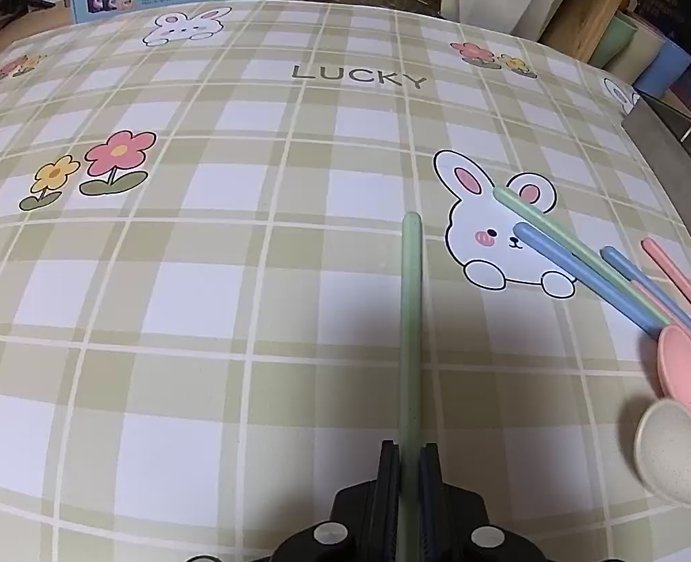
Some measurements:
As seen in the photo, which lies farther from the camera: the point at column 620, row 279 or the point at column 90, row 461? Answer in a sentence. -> That's the point at column 620, row 279.
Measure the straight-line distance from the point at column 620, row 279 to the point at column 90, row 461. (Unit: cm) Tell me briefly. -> Approximately 24.3 centimeters.
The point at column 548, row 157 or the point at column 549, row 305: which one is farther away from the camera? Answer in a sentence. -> My answer is the point at column 548, row 157.
